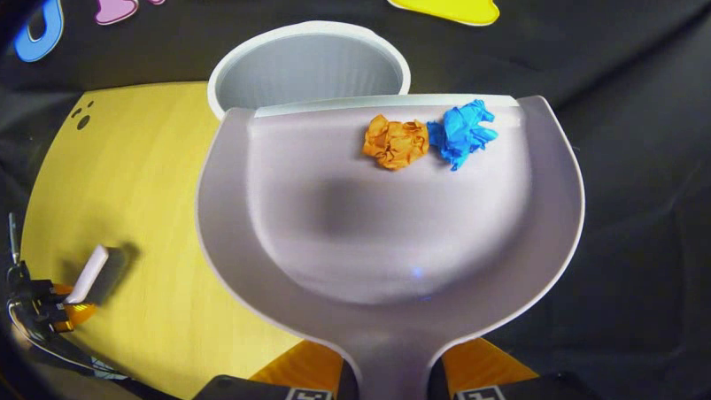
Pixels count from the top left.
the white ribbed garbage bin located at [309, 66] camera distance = 363 mm.
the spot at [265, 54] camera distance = 313 mm.
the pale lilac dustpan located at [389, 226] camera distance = 164 mm.
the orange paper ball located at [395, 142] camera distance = 164 mm.
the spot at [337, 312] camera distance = 138 mm.
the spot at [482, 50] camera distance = 339 mm.
